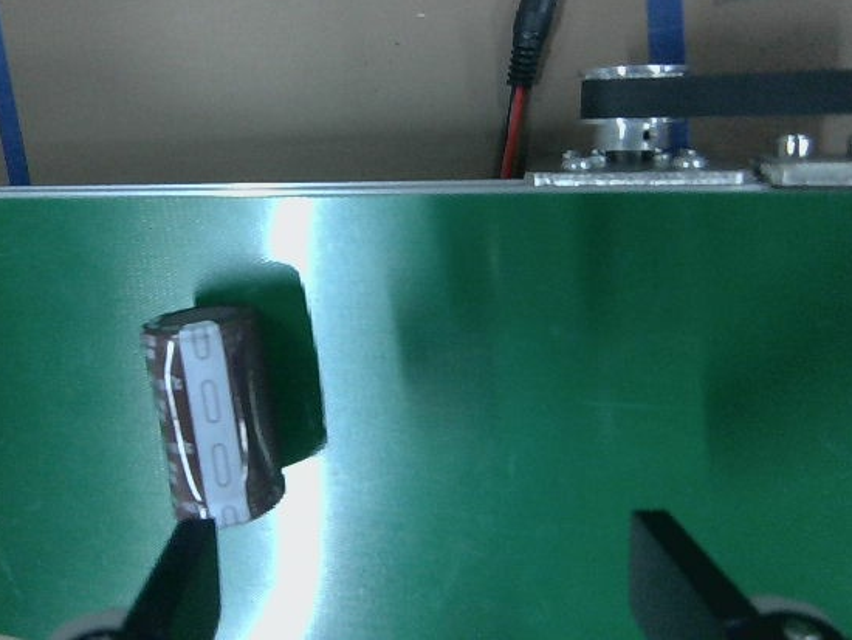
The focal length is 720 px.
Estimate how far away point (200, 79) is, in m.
0.260
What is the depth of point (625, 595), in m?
0.182
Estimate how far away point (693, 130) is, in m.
0.219
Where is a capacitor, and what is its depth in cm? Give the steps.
Pixel: (202, 349)
Edges: (161, 426), (268, 406)
Size in pixels = sqrt((268 - 161)^2 + (426 - 406)^2) = 109 px
Actual size ≈ 2.7 cm
Depth = focal length * actual size / size in pixels = 720 * 2.7 / 109 = 17.8 cm
